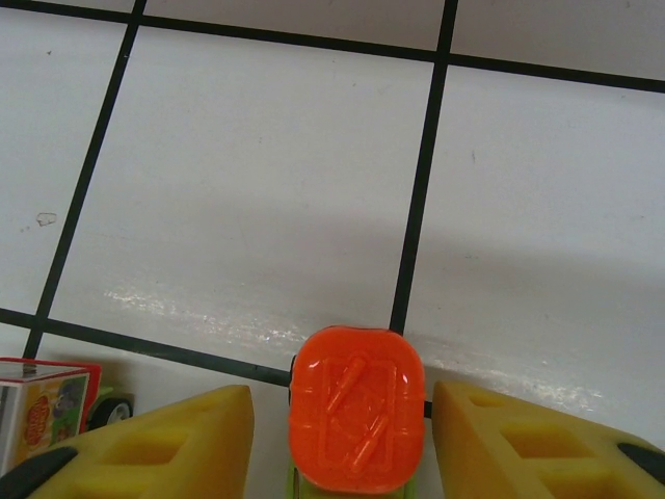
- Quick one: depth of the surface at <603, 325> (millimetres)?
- 106 mm
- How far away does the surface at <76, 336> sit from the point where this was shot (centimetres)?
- 11.6 cm
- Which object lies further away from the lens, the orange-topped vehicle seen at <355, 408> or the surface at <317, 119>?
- The surface at <317, 119>
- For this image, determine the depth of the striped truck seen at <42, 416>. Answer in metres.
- 0.082 m
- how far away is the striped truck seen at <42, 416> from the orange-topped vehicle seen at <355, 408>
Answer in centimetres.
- 6.4 cm
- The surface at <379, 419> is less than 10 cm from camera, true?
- Yep
